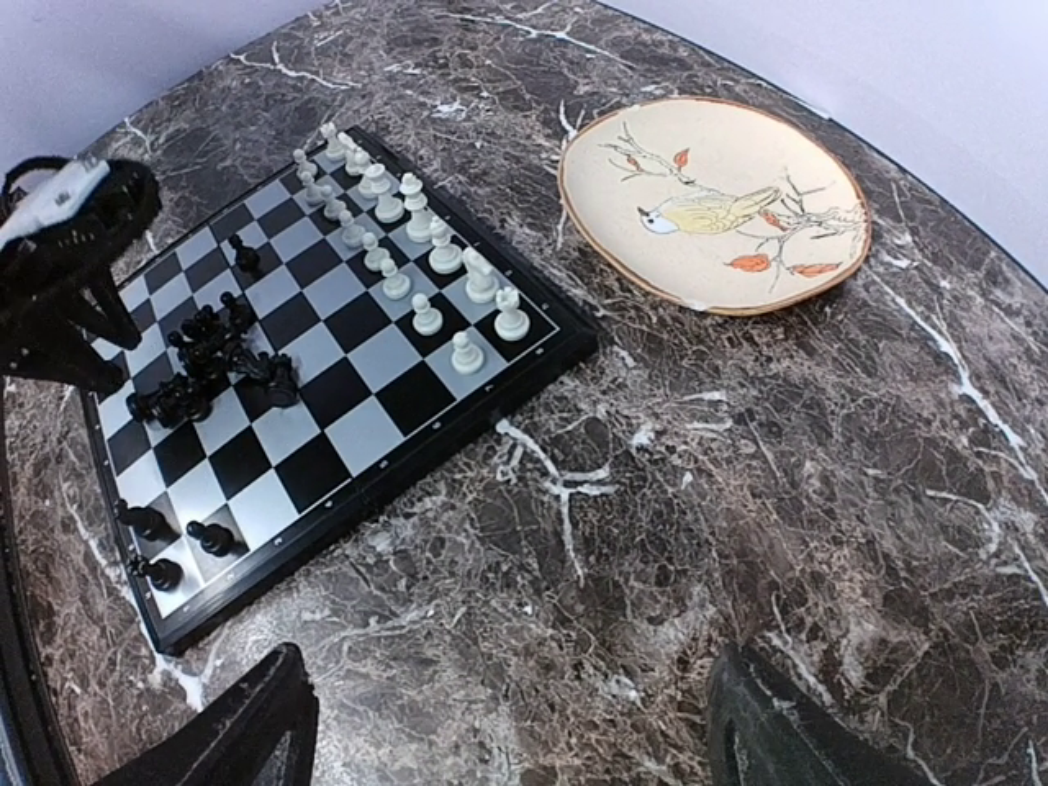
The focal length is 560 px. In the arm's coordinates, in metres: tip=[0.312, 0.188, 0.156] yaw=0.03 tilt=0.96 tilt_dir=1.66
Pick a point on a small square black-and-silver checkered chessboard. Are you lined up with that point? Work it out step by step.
Small square black-and-silver checkered chessboard: pixel (292, 475)
Where the gripper would land if lowered straight down: (544, 682)
Error right in the picture ~ -0.122 m
Error up in the picture ~ 0.095 m
Picture right, in the arm's axes = (cos(yaw), sin(yaw)) = (cos(0.03), sin(0.03)) = (1.000, 0.030)
Picture up, in the arm's axes = (-sin(yaw), cos(yaw)) = (-0.030, 1.000)
Move = error right * picture right + error up * picture up = -0.122 * (1.000, 0.030) + 0.095 * (-0.030, 1.000) = (-0.125, 0.091) m
Goal = tip + move = (0.312, 0.188) + (-0.125, 0.091) = (0.187, 0.279) m
Distance to move = sqrt((-0.125)**2 + 0.091**2) = 0.155 m
Lined up (within 0.02 m)? 0.155 >= 0.02, so no
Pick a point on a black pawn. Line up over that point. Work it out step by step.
Black pawn: pixel (216, 539)
Where the gripper would land if lowered straight down: (544, 682)
Error right in the picture ~ -0.157 m
Error up in the picture ~ 0.059 m
Picture right, in the arm's axes = (cos(yaw), sin(yaw)) = (cos(0.03), sin(0.03)) = (1.000, 0.030)
Picture up, in the arm's axes = (-sin(yaw), cos(yaw)) = (-0.030, 1.000)
Move = error right * picture right + error up * picture up = -0.157 * (1.000, 0.030) + 0.059 * (-0.030, 1.000) = (-0.159, 0.054) m
Goal = tip + move = (0.312, 0.188) + (-0.159, 0.054) = (0.153, 0.242) m
Distance to move = sqrt((-0.159)**2 + 0.054**2) = 0.168 m
Already lined up (within 0.02 m)? 0.168 >= 0.02, so no
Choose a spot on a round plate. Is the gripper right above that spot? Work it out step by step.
Round plate: pixel (714, 205)
Where the gripper would land if lowered straight down: (544, 682)
Error right in the picture ~ 0.119 m
Error up in the picture ~ 0.264 m
Picture right, in the arm's axes = (cos(yaw), sin(yaw)) = (cos(0.03), sin(0.03)) = (1.000, 0.030)
Picture up, in the arm's axes = (-sin(yaw), cos(yaw)) = (-0.030, 1.000)
Move = error right * picture right + error up * picture up = 0.119 * (1.000, 0.030) + 0.264 * (-0.030, 1.000) = (0.111, 0.268) m
Goal = tip + move = (0.312, 0.188) + (0.111, 0.268) = (0.423, 0.456) m
Distance to move = sqrt(0.111**2 + 0.268**2) = 0.290 m
Lined up (within 0.02 m)? 0.290 >= 0.02, so no
